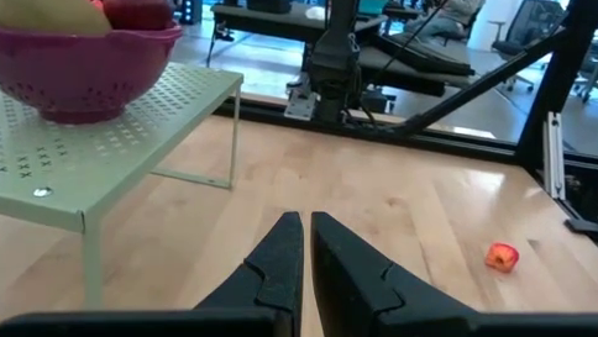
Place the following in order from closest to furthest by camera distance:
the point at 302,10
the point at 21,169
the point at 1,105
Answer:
the point at 21,169, the point at 1,105, the point at 302,10

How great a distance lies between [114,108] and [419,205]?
42.5cm

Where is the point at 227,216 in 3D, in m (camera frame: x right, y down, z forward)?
(-0.085, 0.057, 0.470)

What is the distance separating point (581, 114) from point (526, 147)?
385.4cm

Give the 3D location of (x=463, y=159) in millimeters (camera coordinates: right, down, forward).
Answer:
(293, -16, 740)

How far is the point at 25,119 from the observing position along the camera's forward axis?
27.5cm

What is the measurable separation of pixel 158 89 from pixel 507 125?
3364 millimetres

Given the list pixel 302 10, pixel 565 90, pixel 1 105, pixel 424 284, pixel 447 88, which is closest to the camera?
pixel 424 284

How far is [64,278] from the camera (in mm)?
343

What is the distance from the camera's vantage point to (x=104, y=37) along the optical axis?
0.22m

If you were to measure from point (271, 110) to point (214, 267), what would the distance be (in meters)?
0.45

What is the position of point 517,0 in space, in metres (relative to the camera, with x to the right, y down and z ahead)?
(2.495, -1.937, 4.722)

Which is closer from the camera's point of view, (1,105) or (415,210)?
(1,105)

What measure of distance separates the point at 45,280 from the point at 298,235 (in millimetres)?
344

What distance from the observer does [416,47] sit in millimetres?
1149

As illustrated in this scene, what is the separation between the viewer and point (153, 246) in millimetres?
401

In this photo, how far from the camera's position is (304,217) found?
0.49 meters

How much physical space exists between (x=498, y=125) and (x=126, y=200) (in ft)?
10.75

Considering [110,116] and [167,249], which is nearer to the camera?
[110,116]

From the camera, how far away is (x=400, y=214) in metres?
0.54

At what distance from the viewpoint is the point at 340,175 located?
23.86 inches

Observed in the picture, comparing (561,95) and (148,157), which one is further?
(561,95)

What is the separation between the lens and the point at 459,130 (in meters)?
0.83
